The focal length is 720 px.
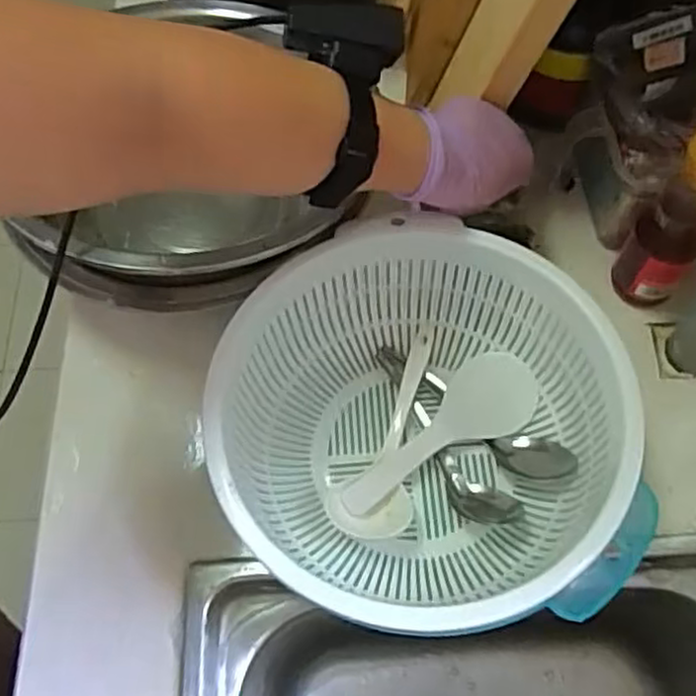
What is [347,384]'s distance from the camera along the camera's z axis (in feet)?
1.920

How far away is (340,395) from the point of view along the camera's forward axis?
0.576 meters

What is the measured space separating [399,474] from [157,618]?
20.5 centimetres

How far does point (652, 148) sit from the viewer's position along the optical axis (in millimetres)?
542

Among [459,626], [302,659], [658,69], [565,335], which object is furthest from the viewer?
[302,659]

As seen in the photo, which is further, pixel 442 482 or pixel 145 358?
pixel 145 358

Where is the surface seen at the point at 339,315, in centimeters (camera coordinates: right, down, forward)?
(-0.7, -2.6, 57.1)

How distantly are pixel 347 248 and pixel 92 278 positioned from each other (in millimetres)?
190

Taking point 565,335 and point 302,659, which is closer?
point 565,335

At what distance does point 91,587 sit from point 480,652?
1.195ft

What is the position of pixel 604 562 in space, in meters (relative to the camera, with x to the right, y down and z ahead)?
(0.147, 0.123, 0.412)

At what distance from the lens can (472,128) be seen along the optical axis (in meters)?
0.501

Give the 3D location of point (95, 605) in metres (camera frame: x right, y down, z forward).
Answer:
(-0.192, 0.195, 0.544)

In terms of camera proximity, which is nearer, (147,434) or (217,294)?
(217,294)

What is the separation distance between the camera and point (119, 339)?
23.64 inches

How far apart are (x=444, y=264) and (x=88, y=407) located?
1.019ft

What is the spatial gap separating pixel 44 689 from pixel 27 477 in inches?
36.71

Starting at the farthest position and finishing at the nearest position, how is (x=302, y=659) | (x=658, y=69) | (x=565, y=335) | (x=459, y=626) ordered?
(x=302, y=659), (x=658, y=69), (x=565, y=335), (x=459, y=626)

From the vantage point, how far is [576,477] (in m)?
0.504

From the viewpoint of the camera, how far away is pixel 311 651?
0.677m

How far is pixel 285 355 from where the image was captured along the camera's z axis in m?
0.546

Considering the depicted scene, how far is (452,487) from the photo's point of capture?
0.526 m

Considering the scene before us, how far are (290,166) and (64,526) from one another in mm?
355
